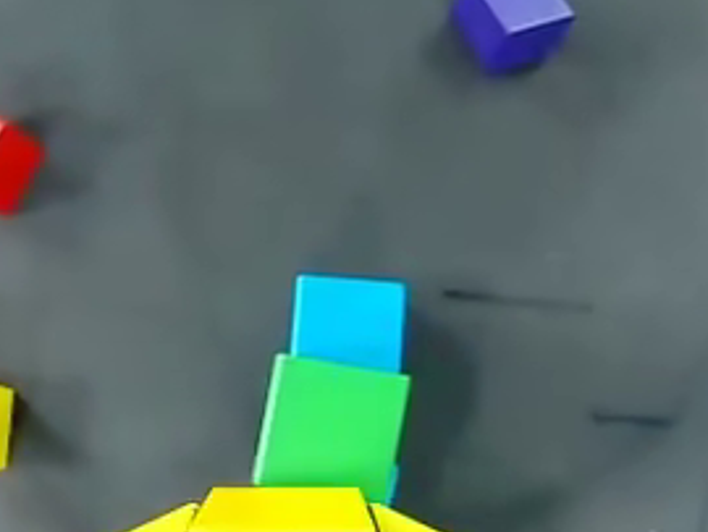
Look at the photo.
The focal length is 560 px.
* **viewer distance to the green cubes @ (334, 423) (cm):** 11.4
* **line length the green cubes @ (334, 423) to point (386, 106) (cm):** 11.9
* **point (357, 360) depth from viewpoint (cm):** 14.5
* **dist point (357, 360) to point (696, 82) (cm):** 19.1
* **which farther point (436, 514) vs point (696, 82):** point (696, 82)
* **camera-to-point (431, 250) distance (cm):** 18.2
